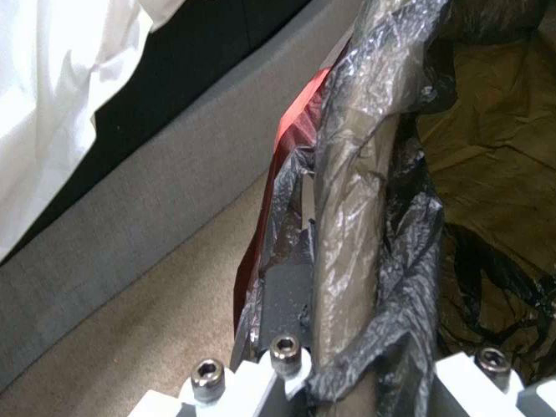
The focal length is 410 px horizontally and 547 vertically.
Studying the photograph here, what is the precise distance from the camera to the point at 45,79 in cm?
38.6

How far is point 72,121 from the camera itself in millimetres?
415

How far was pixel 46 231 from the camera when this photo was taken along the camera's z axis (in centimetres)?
59.5

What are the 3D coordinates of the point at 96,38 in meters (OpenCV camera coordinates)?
(-0.177, -0.124, 0.412)

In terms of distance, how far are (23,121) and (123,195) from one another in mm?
289

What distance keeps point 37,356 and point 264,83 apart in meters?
0.510

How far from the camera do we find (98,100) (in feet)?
1.415

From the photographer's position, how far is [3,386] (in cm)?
63.9

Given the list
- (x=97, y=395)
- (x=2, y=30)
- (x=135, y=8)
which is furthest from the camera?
(x=97, y=395)

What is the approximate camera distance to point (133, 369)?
63.8 centimetres

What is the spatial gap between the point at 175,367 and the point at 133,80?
12.66 inches

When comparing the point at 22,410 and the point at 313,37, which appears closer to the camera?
the point at 22,410

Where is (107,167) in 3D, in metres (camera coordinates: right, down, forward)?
(-0.252, -0.045, 0.621)

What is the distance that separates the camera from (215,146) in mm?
746

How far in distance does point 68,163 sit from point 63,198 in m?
0.195

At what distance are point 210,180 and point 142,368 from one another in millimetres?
270

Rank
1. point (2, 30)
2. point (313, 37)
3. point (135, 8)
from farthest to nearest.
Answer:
1. point (313, 37)
2. point (135, 8)
3. point (2, 30)

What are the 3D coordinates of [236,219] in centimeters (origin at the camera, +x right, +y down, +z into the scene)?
(-7.9, 1.6, 79.3)

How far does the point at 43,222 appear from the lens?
1.924 feet

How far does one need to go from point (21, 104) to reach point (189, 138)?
346 mm

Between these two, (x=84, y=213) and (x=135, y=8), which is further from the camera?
(x=84, y=213)

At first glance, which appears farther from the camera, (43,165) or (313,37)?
(313,37)

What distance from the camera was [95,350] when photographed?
664 millimetres
